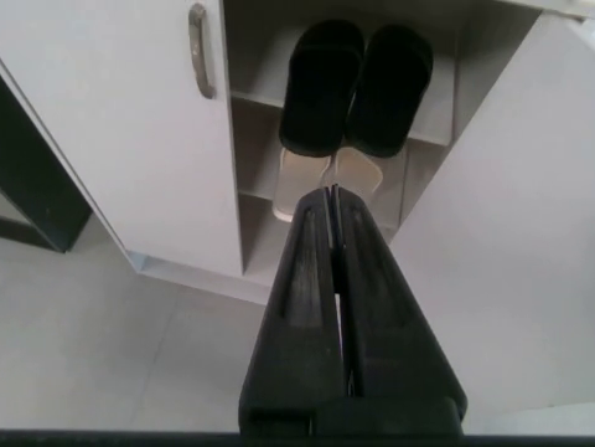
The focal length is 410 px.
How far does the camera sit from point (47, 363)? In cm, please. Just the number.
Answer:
101
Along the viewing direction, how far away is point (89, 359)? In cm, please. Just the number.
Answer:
102
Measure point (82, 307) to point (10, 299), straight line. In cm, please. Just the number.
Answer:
19
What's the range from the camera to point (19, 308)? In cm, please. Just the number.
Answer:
107
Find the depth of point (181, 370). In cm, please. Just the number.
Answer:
102
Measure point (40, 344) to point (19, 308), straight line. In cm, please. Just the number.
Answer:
12
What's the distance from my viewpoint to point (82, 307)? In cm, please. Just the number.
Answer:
108
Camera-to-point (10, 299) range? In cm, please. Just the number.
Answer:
108
